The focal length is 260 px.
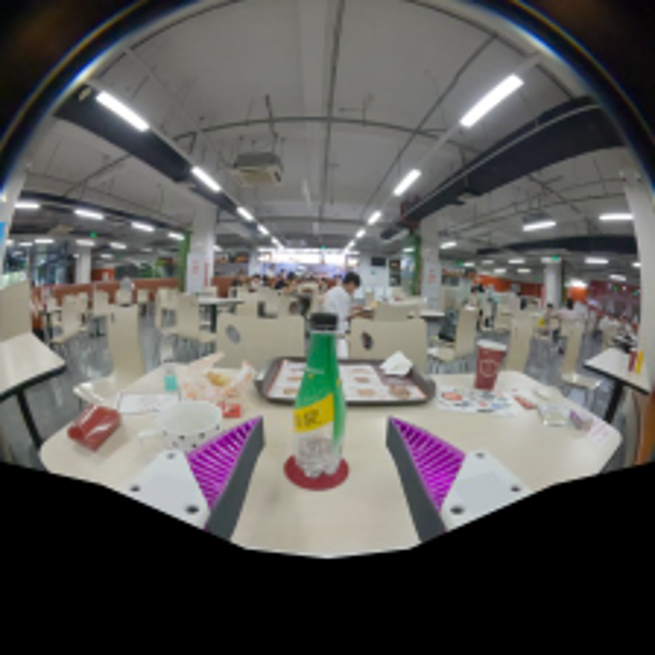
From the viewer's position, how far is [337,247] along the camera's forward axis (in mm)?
7437

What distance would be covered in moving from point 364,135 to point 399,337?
382.8 centimetres

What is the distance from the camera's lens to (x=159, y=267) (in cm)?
596.1

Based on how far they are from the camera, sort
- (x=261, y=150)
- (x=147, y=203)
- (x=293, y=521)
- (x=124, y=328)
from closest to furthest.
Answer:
(x=293, y=521), (x=124, y=328), (x=261, y=150), (x=147, y=203)

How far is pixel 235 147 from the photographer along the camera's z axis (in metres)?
3.573

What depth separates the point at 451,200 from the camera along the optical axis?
4.256 m

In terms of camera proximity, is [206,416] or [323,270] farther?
[323,270]

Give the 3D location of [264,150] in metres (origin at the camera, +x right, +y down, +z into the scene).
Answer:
(-1.190, -3.242, 3.781)

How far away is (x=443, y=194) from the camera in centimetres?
420.3

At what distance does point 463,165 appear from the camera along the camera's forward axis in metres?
3.432

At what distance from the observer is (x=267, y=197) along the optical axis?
5795 millimetres

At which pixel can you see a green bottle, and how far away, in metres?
(317, 416), 0.264 metres

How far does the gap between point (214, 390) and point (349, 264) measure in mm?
7227

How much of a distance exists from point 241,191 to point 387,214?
412.1 cm

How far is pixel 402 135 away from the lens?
3.061 m

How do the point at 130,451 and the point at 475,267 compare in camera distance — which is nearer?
the point at 130,451

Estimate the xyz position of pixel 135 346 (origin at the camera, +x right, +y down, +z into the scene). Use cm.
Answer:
(-105.2, 11.1, 109.1)

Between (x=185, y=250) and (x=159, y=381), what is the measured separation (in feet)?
23.755
